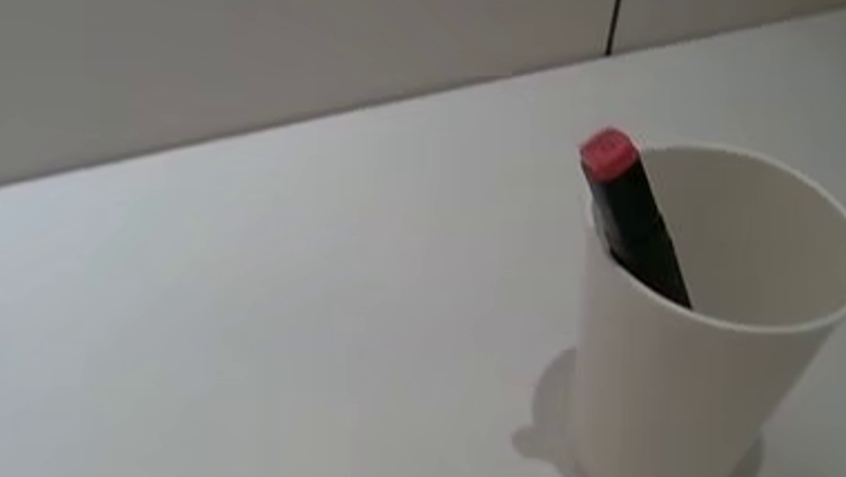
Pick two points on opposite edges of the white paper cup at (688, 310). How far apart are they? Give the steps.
Physical size ≈ 12.5 cm
Edge pixels: (577, 458), (794, 172)
Size in pixels = √((794 − 577)² + (458 − 172)²) = 359 px
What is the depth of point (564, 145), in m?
0.48
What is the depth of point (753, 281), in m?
0.31
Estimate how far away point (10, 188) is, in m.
0.40
